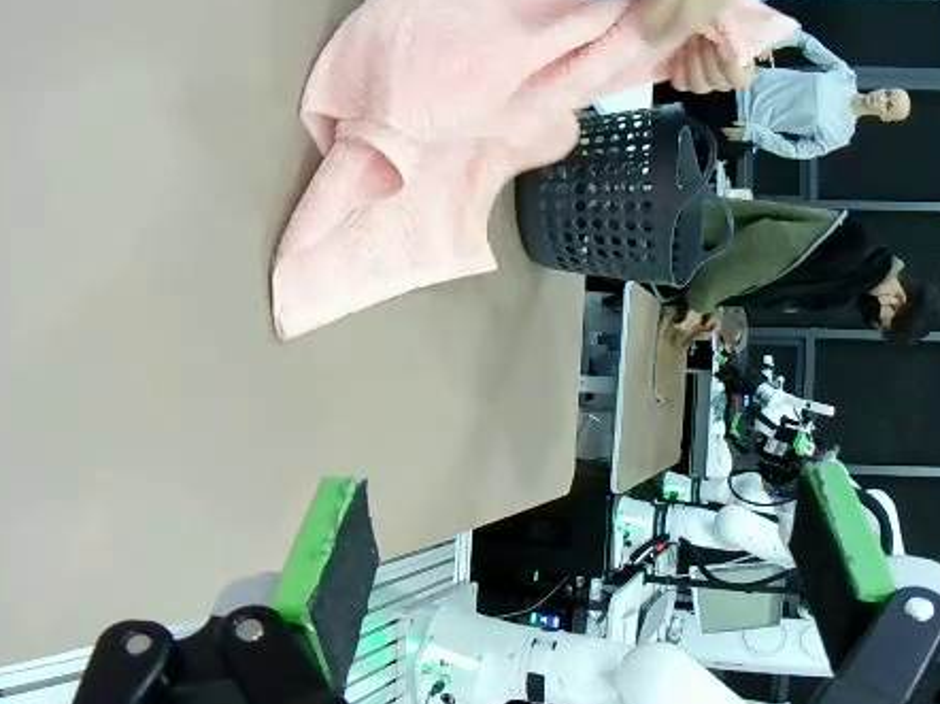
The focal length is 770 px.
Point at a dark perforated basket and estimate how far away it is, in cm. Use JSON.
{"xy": [615, 209], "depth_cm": 89.9}
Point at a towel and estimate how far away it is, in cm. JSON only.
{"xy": [449, 90], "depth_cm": 54.9}
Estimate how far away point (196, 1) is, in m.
0.41
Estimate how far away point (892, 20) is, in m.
5.12
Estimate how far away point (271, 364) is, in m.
0.50
